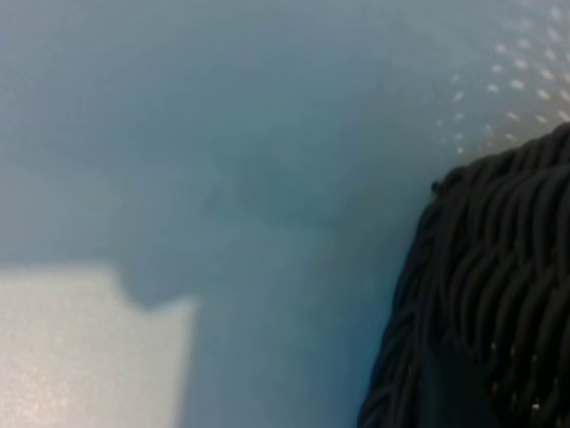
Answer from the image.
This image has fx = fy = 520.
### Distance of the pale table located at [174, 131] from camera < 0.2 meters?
yes

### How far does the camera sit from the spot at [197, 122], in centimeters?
Looks like 14 centimeters.

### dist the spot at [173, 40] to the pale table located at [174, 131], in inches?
It's about 1 inch.

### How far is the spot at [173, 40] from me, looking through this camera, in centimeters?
13 centimeters from the camera.

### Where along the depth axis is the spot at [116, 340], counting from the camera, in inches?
It's about 6 inches away.

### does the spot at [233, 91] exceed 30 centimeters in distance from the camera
no

